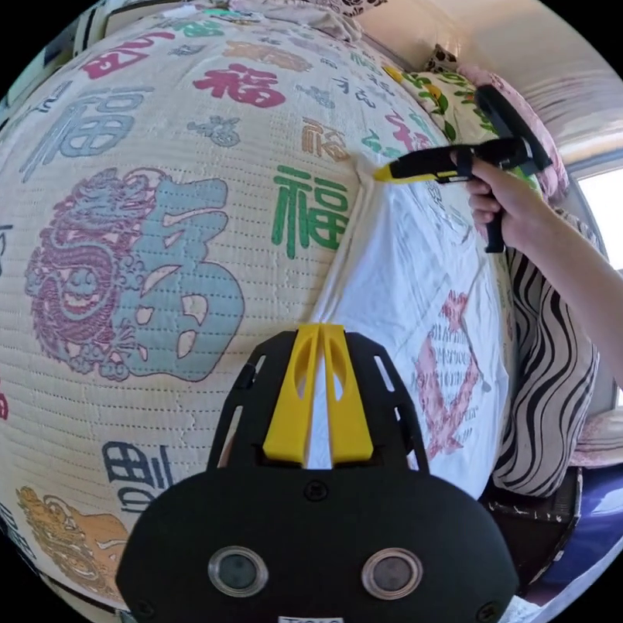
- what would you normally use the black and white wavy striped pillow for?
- resting your head on
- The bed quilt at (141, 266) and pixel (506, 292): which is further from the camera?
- pixel (506, 292)
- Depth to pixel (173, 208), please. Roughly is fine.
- 5 in
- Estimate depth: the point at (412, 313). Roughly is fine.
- 9 in
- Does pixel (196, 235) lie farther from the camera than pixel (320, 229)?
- no
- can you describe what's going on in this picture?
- a black gripper with yellow jaws is holding the edge of a white piece of fabric laid on a bed. a hand on the right holds another black and yellow gripper at the far end of the fabric. the bed has a pale cover with colourful chinese characters and dragon designs, and there are patterned pillows along the right side.
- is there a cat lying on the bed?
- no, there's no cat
